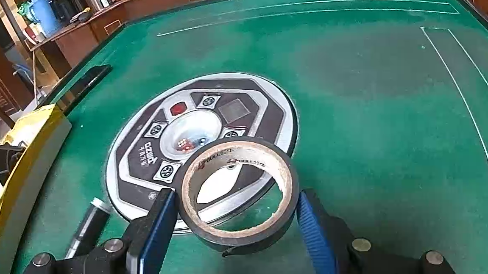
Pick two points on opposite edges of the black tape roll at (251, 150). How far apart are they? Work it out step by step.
Physical size ≈ 5.3 cm
Edge pixels: (180, 197), (297, 194)
Apparent size = √((297 − 180)² + (197 − 194)²) = 117 px
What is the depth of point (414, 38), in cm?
26.1
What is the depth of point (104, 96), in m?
0.361
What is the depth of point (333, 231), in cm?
8.3
